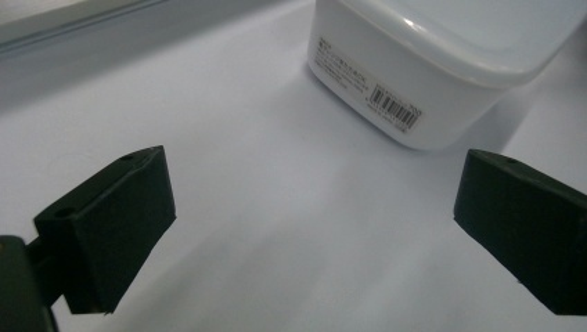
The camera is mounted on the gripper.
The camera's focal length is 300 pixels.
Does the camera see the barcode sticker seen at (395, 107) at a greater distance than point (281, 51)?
no
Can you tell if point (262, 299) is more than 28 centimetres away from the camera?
no
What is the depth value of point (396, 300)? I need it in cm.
about 12.2 centimetres
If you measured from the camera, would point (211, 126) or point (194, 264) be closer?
point (194, 264)
